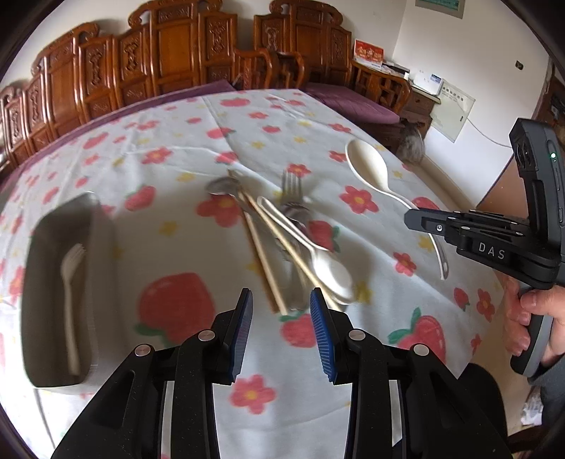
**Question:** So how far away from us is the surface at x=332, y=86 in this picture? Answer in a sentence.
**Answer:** The distance from the camera to the surface at x=332, y=86 is 108.8 centimetres.

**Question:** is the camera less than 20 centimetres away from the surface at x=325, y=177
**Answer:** no

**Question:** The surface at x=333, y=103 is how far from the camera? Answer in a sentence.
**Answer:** The distance between the camera and the surface at x=333, y=103 comes out to 78.6 centimetres.

